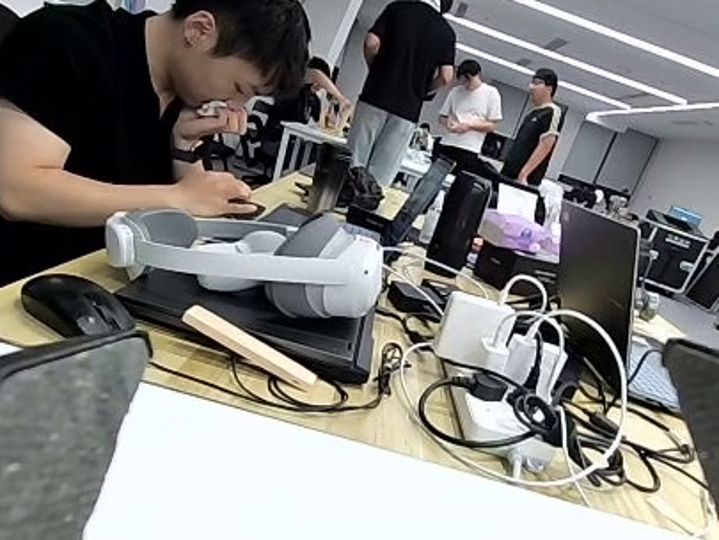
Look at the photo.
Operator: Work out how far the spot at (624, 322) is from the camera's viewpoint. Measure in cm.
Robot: 71.1 cm
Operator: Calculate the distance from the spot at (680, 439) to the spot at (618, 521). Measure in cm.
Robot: 29.6 cm
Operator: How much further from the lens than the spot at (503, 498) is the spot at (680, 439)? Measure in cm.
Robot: 23.3 cm
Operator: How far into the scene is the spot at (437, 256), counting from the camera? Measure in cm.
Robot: 113.5 cm
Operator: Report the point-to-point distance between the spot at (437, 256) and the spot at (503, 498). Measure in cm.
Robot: 75.8 cm
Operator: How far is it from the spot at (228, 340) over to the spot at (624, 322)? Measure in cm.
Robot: 53.0 cm
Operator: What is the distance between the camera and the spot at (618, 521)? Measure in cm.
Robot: 41.9 cm
